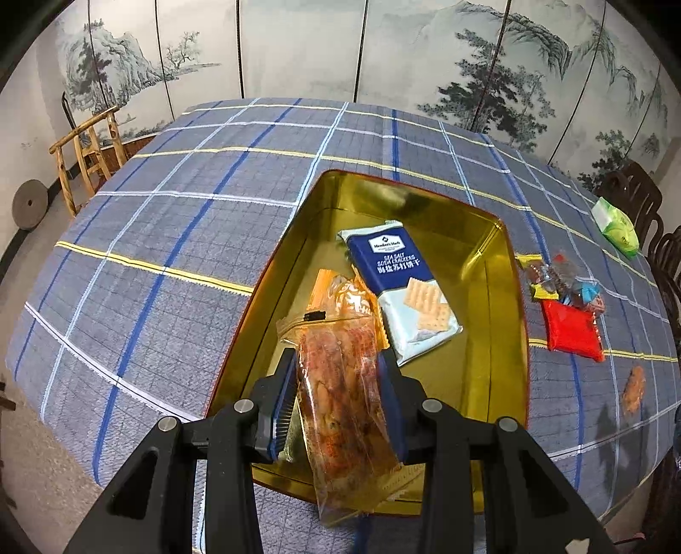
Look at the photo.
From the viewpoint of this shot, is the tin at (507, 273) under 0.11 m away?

No

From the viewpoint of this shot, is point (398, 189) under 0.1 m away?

No

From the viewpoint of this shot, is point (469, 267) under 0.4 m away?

Yes

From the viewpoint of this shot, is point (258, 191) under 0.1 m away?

No

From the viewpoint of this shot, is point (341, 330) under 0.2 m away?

Yes

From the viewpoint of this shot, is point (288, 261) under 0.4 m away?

Yes

